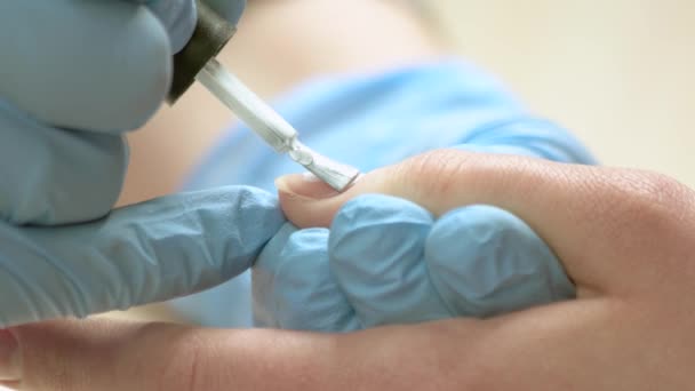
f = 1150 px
the surface at column 660, row 190 depth (millimetres)	150
depth to the blue latex glove at column 367, row 146 (millimetres)	232
3D dist the blue latex glove at column 367, row 146 to the surface at column 238, row 238 (millimetres)	76
larger camera distance the surface at column 327, row 103 or the surface at column 117, row 166	surface at column 327, row 103
